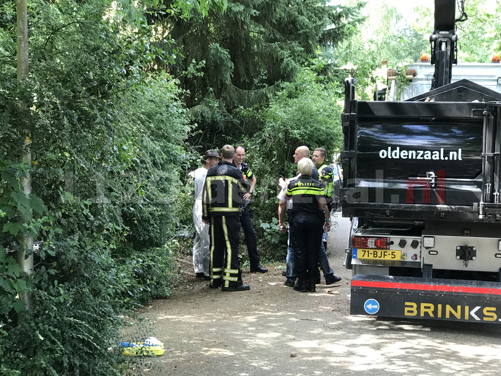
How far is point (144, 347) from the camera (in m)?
4.211
